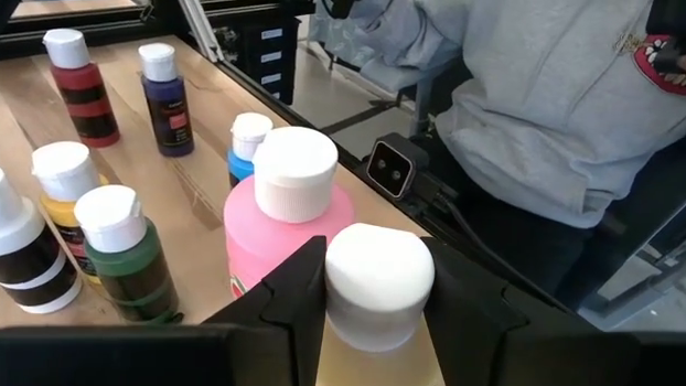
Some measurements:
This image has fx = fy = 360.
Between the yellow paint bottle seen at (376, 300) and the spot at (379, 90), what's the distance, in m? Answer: Around 2.169 m.
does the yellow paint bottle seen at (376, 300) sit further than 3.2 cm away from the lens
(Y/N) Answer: Y.
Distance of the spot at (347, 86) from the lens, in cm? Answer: The camera is 215.5 cm from the spot at (347, 86).
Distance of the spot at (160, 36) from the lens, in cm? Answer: That's 53.0 cm.
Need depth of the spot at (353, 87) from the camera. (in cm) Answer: Around 215.3 cm.
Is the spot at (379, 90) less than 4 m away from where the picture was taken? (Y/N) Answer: Y.
